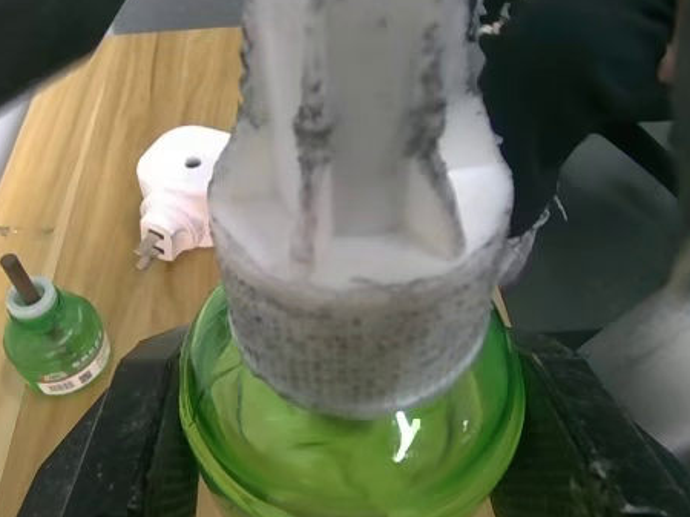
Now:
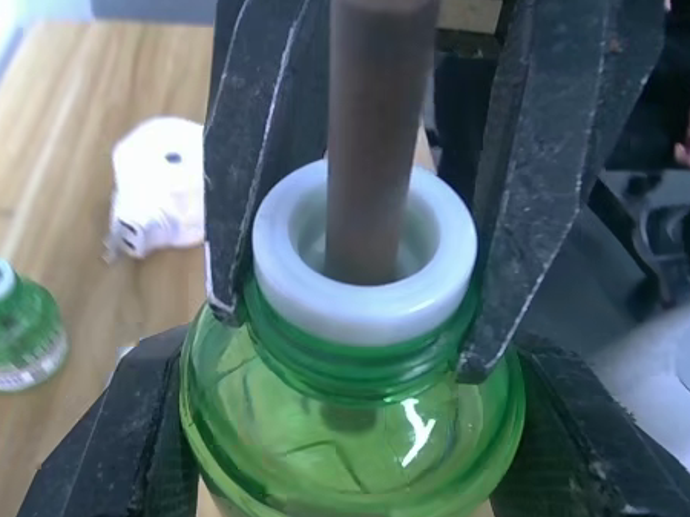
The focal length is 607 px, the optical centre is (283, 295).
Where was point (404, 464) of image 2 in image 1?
moved
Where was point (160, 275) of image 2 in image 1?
[191, 275]
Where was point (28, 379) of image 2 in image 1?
[77, 384]
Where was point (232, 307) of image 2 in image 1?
moved
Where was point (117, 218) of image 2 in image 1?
[145, 226]
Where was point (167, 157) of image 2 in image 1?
[188, 163]
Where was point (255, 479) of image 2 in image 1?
moved
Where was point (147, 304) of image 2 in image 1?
[181, 305]
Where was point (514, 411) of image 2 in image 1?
on the gripper
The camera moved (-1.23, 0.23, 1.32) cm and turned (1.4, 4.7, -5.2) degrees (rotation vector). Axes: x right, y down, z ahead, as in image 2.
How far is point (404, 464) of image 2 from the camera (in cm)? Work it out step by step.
Match in image 1: it moved, so can't triangulate
Estimated depth ≈ 6.6 cm
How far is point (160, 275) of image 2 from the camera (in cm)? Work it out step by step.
Match in image 1: (191, 275)
Lens distortion: small
Without the rotation = (191, 275) rotated by (-1.4, -4.7, 5.2) degrees = (141, 279)
Parallax in x = 141 - 160 = -19 px
Pixels from centre = 141 - 283 = -142 px
Depth = (focal length · move right - pixels from centre · move ahead) / parallax = (607 · (-1.23) - (-142) · 1.32) / (-19) = (-746.61 - (-187.44)) / (-19) = -559.17 / (-19) = 29.4 cm
